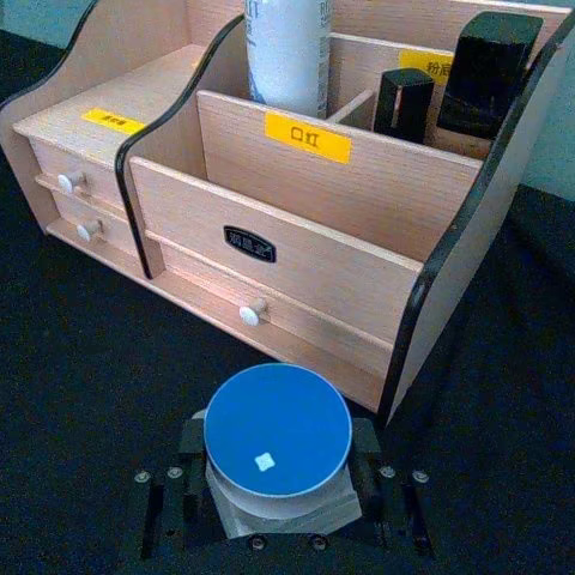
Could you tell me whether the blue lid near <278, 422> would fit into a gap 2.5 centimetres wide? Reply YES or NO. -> NO
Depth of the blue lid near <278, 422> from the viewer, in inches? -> approx. 5.9 inches
